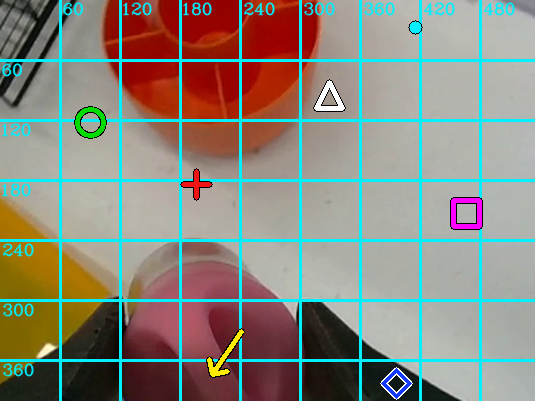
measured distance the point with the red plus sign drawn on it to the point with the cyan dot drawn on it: 8.7 inches.
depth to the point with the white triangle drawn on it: 19.0 inches.
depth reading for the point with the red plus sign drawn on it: 18.4 inches.
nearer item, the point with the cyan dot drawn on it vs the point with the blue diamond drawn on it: The point with the blue diamond drawn on it.
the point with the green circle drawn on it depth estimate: 19.0 inches.
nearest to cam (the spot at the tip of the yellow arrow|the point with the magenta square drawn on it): The spot at the tip of the yellow arrow.
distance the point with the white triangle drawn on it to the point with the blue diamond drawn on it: 16.2 inches.
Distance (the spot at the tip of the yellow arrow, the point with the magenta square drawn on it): 14.9 inches.
